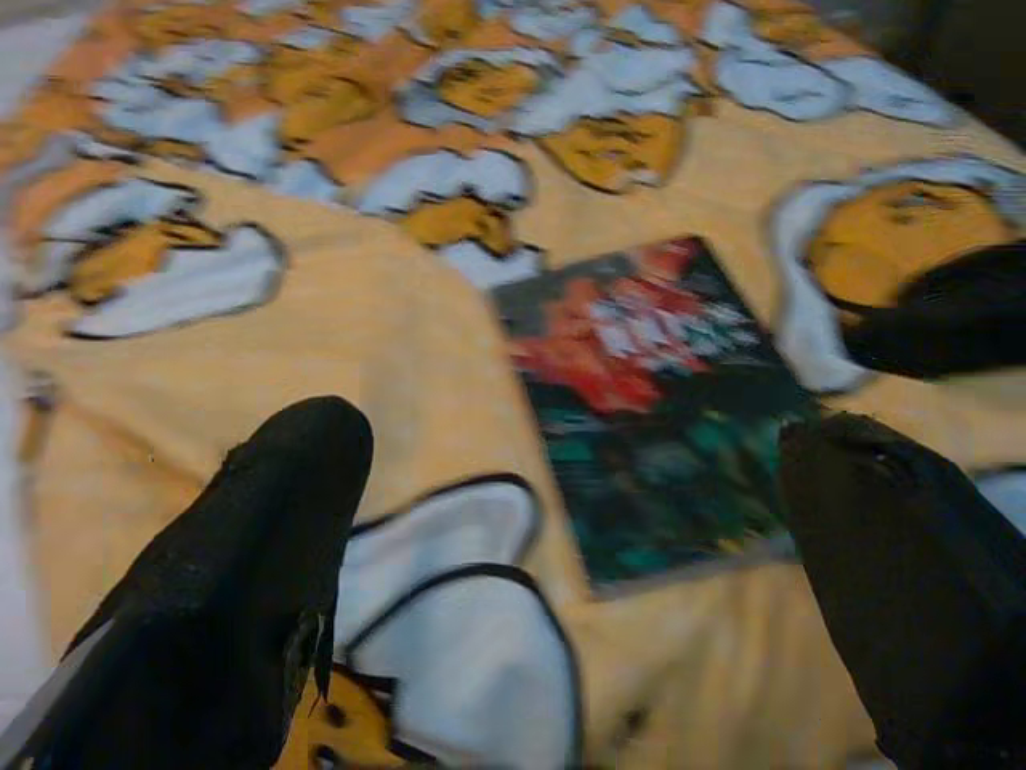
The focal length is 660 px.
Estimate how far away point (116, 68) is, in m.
0.806
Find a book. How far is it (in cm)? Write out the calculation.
Pixel: (661, 389)
Opposite edges: (545, 448), (788, 370)
Apparent span = √((788 − 545)² + (448 − 370)²) = 255 px
Physical span ≈ 13.3 cm
Depth = focal length × physical span ÷ apparent span = 660 × 13.3 ÷ 255 = 34.4 cm
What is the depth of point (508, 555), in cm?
28.5
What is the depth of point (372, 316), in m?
0.372
